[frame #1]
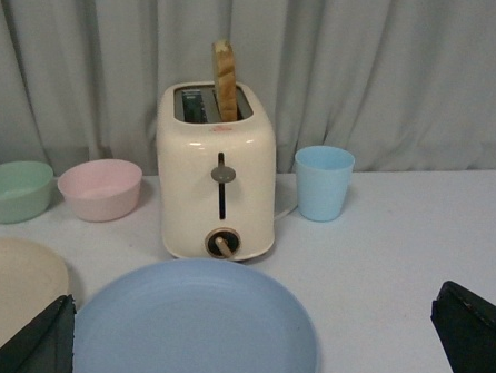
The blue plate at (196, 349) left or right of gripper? left
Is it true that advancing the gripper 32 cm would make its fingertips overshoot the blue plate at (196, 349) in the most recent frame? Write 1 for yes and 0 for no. 1
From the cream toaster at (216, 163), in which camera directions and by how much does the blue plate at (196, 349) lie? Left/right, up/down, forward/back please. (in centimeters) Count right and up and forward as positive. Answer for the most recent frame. (-2.0, -17.7, -3.7)
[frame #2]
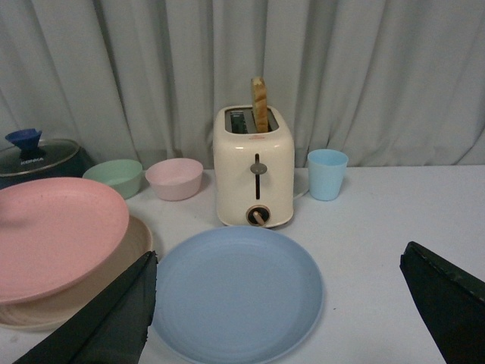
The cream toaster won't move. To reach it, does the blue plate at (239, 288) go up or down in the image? up
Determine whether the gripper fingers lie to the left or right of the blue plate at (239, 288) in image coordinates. right
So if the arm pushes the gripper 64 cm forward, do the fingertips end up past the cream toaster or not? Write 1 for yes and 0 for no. 1
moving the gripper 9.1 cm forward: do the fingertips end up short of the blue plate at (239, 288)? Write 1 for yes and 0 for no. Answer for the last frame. 1
